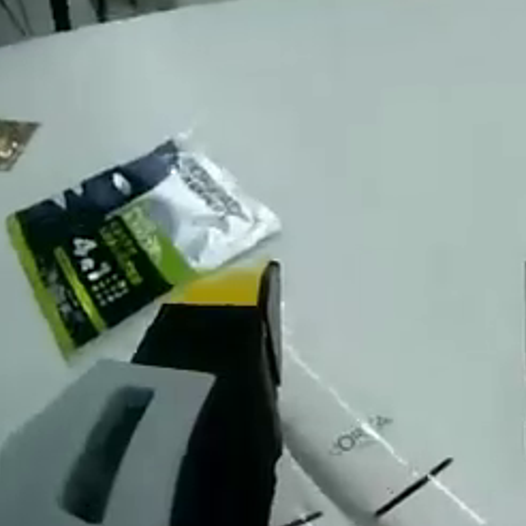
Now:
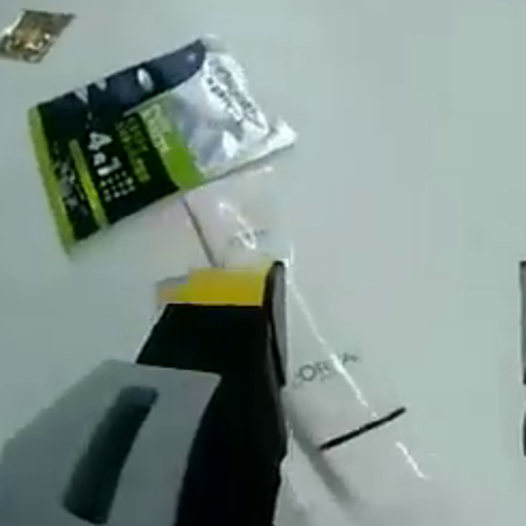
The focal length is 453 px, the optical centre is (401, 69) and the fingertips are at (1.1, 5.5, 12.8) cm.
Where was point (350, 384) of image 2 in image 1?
[386, 446]
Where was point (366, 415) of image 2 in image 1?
[406, 475]
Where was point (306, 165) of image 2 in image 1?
[296, 250]
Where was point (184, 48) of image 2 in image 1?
[157, 149]
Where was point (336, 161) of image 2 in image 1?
[324, 243]
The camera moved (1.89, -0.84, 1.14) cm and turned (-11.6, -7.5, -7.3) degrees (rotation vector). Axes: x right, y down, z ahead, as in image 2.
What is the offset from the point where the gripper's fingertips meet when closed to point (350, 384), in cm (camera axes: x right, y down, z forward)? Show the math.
In image 1: (386, 446)
Lens distortion: too large to triangulate
Estimated depth: about 17.0 cm
Right of the camera: about -2.4 cm
Down from the camera: about 14.5 cm
Offset = (right, down, depth) - fingertips = (-2.4, 14.5, 17.0) - (1.1, 5.5, 12.8) = (-3.5, 9.0, 4.2) cm
Between the fingers? no
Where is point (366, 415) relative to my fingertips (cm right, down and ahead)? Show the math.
In image 1: (406, 475)
Lens distortion: too large to triangulate
Estimated depth: about 15.8 cm
Right of the camera: about -1.6 cm
Down from the camera: about 15.5 cm
Offset = (right, down, depth) - fingertips = (-1.6, 15.5, 15.8) - (1.1, 5.5, 12.8) = (-2.7, 10.0, 3.0) cm
Between the fingers? no
